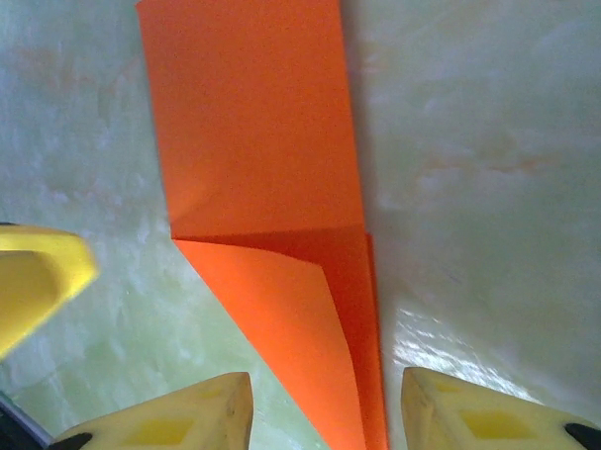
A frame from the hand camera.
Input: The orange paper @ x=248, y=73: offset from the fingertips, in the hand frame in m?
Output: Left by 0.027 meters; up by 0.068 meters; forward by 0.079 meters.
